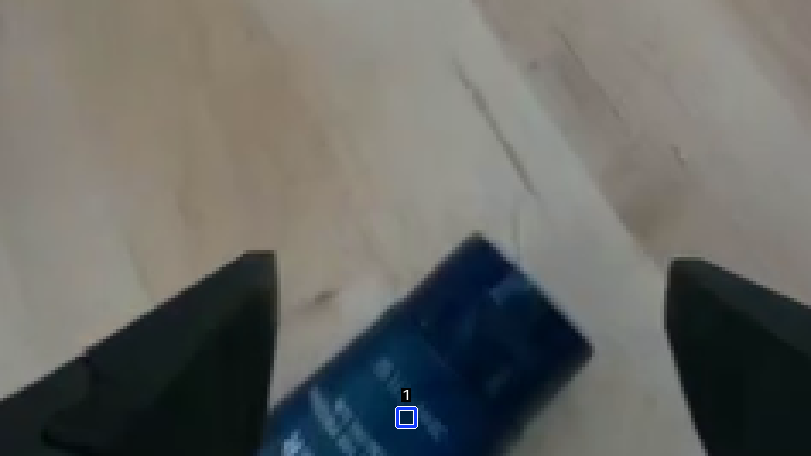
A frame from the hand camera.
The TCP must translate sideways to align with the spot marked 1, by 0.009 m to the left.
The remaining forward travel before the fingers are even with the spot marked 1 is 0.005 m.
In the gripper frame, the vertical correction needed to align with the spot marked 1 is 0.026 m down.
